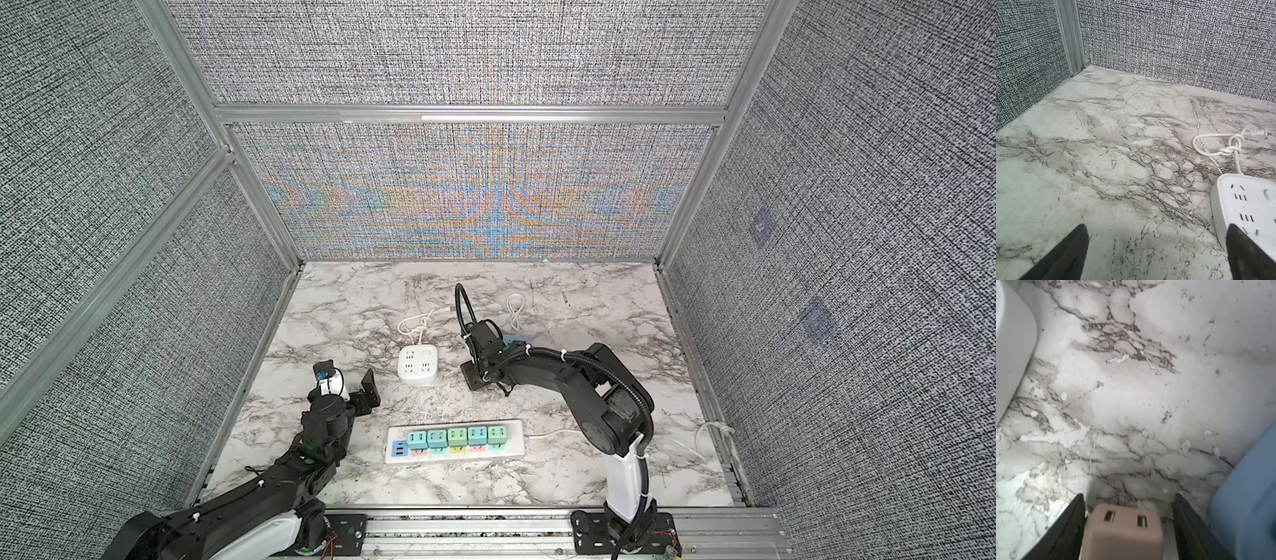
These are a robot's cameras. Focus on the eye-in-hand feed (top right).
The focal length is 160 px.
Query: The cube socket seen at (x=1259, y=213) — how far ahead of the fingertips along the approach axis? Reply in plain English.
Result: Approx. 7.4 centimeters.
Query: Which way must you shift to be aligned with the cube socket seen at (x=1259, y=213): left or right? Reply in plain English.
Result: Right, no doubt.
